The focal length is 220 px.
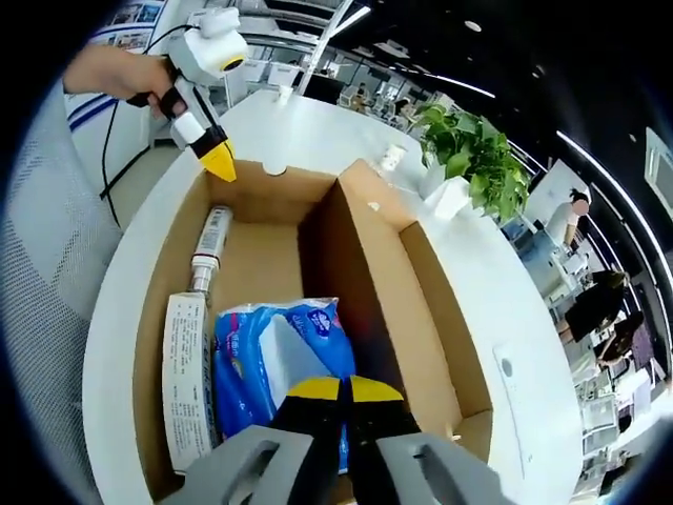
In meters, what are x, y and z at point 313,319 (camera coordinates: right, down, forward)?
(-0.020, 0.032, 0.144)

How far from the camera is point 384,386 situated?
93 mm

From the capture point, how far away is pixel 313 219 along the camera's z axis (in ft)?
0.930

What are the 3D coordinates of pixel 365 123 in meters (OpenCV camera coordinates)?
(0.118, -0.843, 1.065)

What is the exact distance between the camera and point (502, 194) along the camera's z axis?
1.338ft

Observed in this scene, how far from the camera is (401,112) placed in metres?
4.469

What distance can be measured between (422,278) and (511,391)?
0.930 ft

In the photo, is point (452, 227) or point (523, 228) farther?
point (523, 228)

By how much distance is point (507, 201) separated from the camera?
0.415 meters

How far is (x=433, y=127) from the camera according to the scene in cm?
44.0

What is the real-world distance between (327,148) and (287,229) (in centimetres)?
39.1

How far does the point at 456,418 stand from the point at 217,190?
377mm

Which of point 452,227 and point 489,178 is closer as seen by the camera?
point 489,178

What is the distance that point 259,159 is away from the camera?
384mm

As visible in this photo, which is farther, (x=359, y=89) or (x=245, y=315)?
(x=359, y=89)

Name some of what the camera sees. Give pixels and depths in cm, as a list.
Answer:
- long white carton (187, 368): 9.8 cm
- blue tissue pack (276, 352): 12.6 cm
- tube (208, 244): 19.2 cm
- open shoe box (421, 284): 29.7 cm
- white table (527, 316): 46.9 cm

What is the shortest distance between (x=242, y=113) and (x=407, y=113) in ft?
18.208

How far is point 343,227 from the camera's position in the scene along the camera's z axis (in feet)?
0.710
